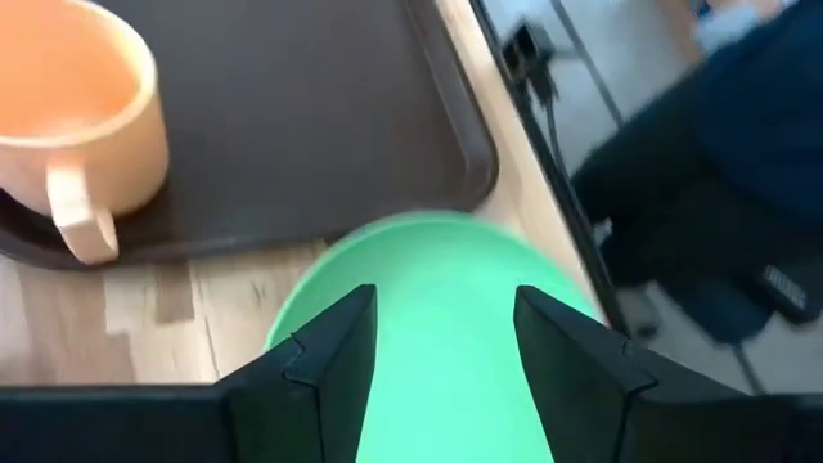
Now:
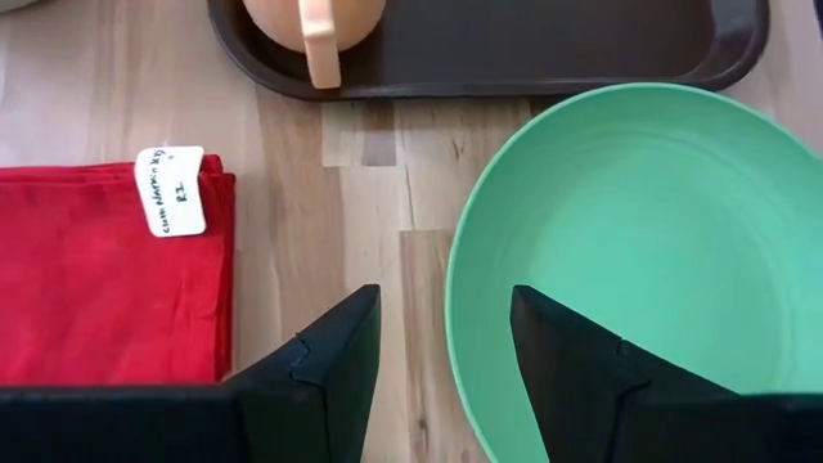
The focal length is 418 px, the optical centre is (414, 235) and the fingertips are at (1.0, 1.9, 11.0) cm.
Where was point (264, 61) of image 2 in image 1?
[30, 239]
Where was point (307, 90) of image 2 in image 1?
[80, 264]
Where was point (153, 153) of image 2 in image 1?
out of view
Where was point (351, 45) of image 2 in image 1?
[134, 208]
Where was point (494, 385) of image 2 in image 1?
out of view
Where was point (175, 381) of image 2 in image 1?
out of view
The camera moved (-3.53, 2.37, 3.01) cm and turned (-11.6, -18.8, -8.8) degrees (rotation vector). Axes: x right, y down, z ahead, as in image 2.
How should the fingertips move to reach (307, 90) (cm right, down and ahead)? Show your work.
In image 1: (80, 264)
Lens distortion: small
Without the rotation = (80, 264) rotated by (11.6, 18.8, 8.8) degrees = (265, 147)
Disparity in y = 147 - 90 = 57 px
Pixels from centre = 147 - 235 = -88 px
Depth = (focal length * move down - pixels from centre * move ahead) / disparity = (418 * 2.37 - (-88) * 3.01) / 57 = (990.66 - (-264.88)) / 57 = 1255.54 / 57 = 22.0 cm
Right of the camera = (x - centre x) * depth / focal length = (307 - 414) * 22.0 / 418 = -5.6 cm
Down from the camera = (y - centre y) * depth / focal length = (90 - 235) * 22.0 / 418 = -7.6 cm
From the fingertips = (right, down, depth) - fingertips = (-5.6, -7.6, 22.0) - (1.0, 1.9, 11.0) = (-6.6, -9.5, 11.0) cm
Between the fingers? no
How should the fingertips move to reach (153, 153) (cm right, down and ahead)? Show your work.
In image 1: out of view, so can't triangulate
Depth ~ 21.8 cm
Right of the camera ~ -13.8 cm
Down from the camera ~ -4.3 cm
From the fingertips = (right, down, depth) - fingertips = (-13.8, -4.3, 21.8) - (1.0, 1.9, 11.0) = (-14.8, -6.2, 10.8) cm
Between the fingers? no
